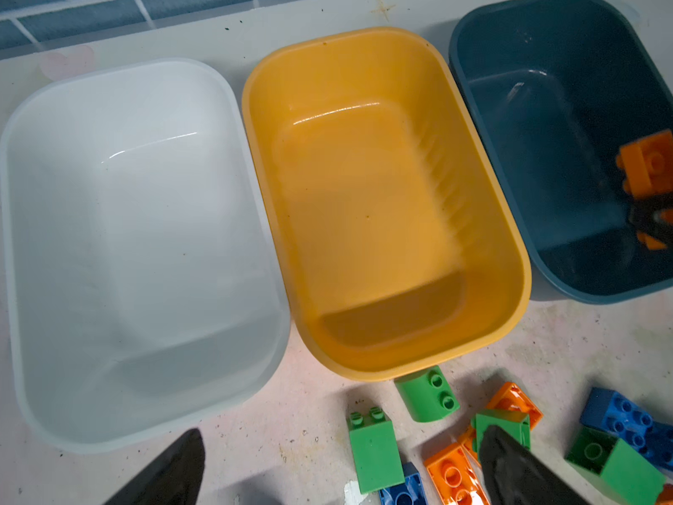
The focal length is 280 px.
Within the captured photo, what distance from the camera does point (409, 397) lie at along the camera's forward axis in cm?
21.2

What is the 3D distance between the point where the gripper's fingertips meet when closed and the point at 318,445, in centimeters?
14.9

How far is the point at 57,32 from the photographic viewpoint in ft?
1.058

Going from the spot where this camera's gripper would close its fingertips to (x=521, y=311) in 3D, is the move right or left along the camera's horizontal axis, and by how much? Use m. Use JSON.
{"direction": "right", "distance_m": 0.118}

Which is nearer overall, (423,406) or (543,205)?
(423,406)

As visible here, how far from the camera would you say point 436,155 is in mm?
257

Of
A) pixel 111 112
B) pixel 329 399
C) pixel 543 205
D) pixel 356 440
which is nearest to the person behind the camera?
pixel 356 440

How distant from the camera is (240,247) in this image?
9.78 inches

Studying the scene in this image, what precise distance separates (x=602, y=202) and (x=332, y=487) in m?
0.334

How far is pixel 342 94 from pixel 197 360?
25.2cm

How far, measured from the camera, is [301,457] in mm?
211

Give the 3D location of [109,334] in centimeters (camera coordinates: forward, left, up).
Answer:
(22.7, 18.2, -6.1)

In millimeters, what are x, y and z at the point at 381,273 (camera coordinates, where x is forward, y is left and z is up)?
(246, -39, -18)

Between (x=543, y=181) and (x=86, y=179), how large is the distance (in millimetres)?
419

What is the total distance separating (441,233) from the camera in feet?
0.837

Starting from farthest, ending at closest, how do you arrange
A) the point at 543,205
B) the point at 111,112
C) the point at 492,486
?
the point at 543,205
the point at 111,112
the point at 492,486

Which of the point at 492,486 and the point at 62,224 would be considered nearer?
the point at 492,486

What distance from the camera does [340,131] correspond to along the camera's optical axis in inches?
10.98

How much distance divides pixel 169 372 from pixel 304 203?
0.555 feet

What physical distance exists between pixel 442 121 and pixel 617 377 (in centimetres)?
25.3

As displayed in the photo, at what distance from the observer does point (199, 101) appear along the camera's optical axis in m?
0.250

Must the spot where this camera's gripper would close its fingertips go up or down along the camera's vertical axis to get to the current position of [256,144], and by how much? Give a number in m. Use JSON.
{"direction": "up", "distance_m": 0.126}

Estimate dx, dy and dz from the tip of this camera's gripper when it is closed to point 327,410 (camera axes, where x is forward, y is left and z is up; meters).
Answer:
(0.129, 0.008, -0.062)

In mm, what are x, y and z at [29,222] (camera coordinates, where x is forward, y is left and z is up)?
(201, 211, 19)

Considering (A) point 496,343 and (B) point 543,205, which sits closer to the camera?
(A) point 496,343

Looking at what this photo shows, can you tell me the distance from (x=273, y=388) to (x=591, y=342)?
0.277m

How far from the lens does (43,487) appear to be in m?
0.203
